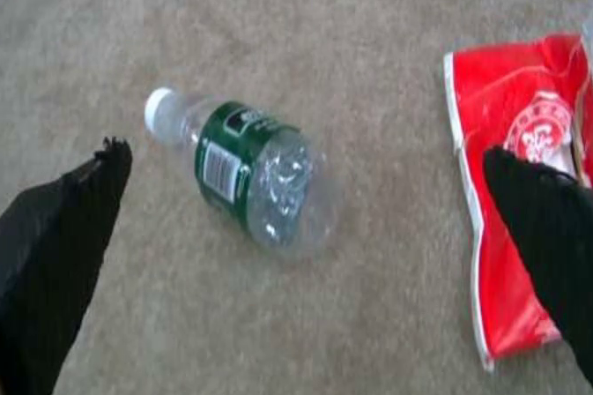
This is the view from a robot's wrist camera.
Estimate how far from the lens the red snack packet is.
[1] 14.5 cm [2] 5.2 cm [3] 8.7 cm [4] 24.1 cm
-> 4
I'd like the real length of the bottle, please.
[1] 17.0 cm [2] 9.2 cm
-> 1
